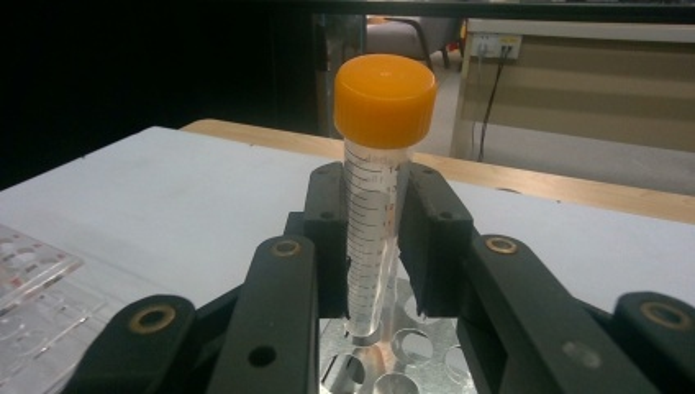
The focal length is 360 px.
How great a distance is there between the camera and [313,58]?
57.74 inches

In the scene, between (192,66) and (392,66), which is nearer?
(392,66)

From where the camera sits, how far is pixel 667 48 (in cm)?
111.3

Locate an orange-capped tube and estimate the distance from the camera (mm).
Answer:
[377, 214], 86 mm

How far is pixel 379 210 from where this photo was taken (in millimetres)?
85

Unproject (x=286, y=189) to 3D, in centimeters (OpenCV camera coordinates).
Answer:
(-7.1, -0.8, 41.3)

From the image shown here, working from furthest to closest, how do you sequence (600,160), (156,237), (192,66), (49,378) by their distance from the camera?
1. (600,160)
2. (192,66)
3. (156,237)
4. (49,378)

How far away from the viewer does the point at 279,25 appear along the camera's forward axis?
1.336 m

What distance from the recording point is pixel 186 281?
295mm

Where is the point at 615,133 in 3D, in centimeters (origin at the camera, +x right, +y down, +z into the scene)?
(96.9, -22.8, 127.8)

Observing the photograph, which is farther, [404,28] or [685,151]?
[404,28]

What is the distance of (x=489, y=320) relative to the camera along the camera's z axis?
6.8 cm

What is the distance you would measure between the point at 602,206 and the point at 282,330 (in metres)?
0.461

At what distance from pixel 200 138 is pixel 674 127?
147.3cm

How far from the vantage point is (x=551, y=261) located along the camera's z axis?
0.997 ft

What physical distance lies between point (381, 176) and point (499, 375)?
4.3 cm

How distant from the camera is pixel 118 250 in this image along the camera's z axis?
12.95 inches
